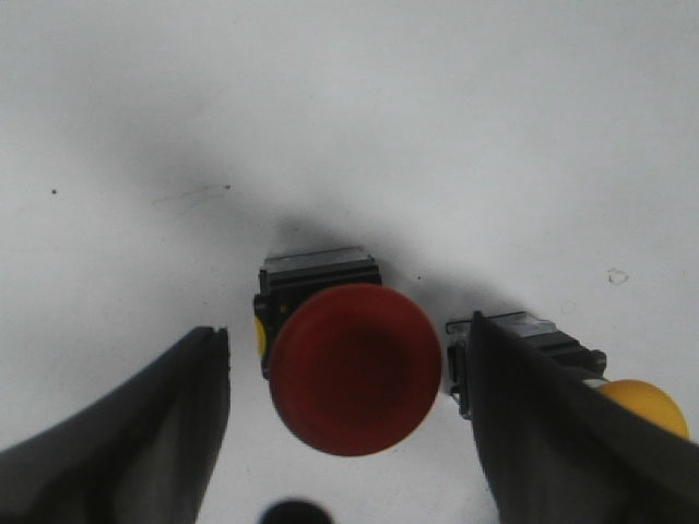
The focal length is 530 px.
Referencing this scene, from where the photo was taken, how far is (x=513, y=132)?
195 millimetres

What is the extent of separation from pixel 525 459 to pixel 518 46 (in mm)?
147

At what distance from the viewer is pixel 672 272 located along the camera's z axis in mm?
216

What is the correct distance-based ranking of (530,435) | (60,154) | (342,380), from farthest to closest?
(60,154)
(342,380)
(530,435)

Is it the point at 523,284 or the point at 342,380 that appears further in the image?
the point at 523,284

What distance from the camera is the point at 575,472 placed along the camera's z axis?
0.252ft

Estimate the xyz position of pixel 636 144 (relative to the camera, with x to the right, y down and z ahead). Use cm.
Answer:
(10.9, -3.5, 20.5)

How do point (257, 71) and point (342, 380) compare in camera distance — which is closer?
point (342, 380)

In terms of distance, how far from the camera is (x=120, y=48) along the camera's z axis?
0.548ft

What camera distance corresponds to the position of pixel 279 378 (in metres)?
0.113

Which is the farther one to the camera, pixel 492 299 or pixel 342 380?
pixel 492 299

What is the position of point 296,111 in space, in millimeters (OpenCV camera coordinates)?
(-18, -42, 180)

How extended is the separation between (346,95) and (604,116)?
0.321 ft

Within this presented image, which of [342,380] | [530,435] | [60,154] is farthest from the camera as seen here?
[60,154]

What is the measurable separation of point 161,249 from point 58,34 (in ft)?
0.235

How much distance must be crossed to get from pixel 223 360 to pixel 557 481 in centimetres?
6.8

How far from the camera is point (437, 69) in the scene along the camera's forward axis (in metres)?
0.186

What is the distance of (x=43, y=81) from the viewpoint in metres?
0.164

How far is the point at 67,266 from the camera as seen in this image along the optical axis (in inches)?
6.75

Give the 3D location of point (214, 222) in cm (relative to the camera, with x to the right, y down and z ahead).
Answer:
(-4.5, -0.5, 17.9)

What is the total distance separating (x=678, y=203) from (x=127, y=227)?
20.5cm

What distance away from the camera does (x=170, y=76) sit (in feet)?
0.560

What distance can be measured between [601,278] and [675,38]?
9.4 centimetres
